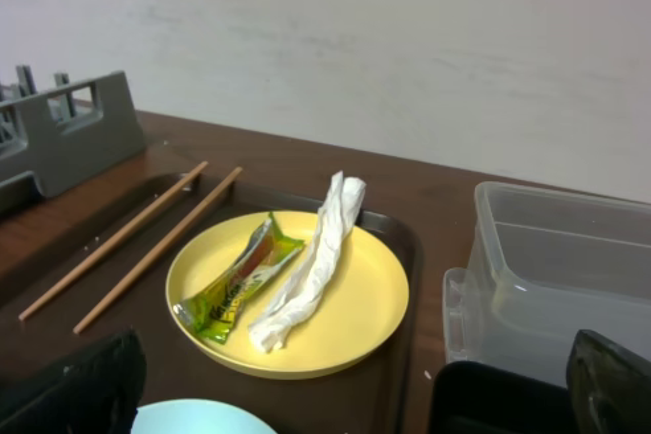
[INFO] camera range to the yellow plate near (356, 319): 326 mm
[INFO] camera range to the green wrapper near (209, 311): 299 mm
[INFO] the green wrapper L/R of the jaws: left
